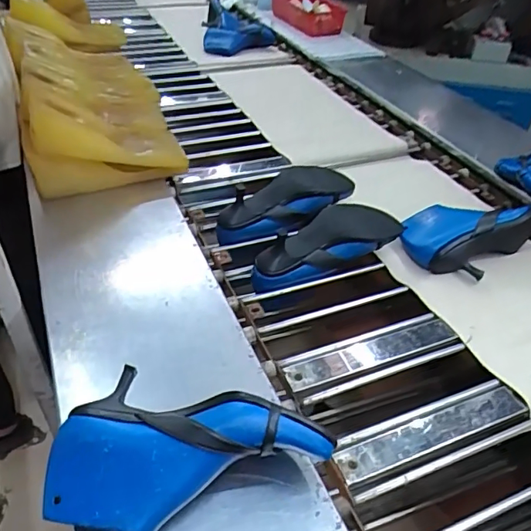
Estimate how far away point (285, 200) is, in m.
0.859
